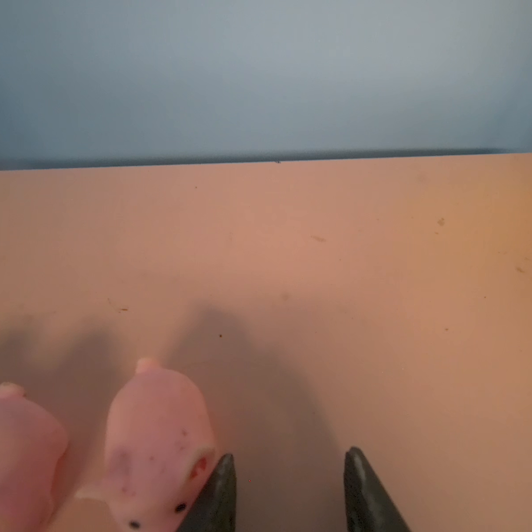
- Figure out whether the small pink soft-plastic pig located at (x=170, y=466) lies left or right of the hand.
- left
- So how far away from us is the small pink soft-plastic pig located at (x=170, y=466) in this picture?
- 7.8 centimeters
